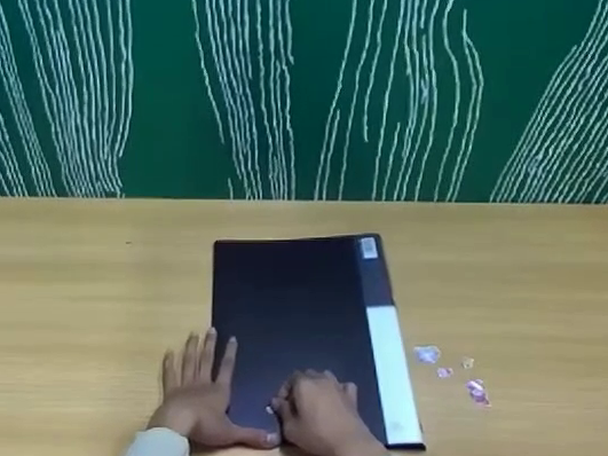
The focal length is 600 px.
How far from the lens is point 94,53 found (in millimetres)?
736

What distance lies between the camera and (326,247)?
895 mm

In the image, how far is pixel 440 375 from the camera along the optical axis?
75.7 cm

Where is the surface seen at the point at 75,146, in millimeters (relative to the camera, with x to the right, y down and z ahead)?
(-333, -121, 849)

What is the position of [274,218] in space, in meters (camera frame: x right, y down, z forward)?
(-0.045, -0.014, 0.922)

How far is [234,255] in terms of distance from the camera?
879 millimetres

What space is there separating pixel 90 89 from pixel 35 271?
0.879ft

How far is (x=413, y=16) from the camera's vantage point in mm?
735

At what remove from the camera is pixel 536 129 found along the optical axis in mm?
885

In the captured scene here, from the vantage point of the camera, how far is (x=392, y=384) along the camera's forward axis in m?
0.728

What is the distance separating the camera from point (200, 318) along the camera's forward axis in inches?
30.70

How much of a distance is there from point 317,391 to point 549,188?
52.4cm

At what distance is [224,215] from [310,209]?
130 millimetres

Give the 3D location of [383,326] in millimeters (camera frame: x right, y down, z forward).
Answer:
(96, 123, 787)

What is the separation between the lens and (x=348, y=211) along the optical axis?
93.3cm
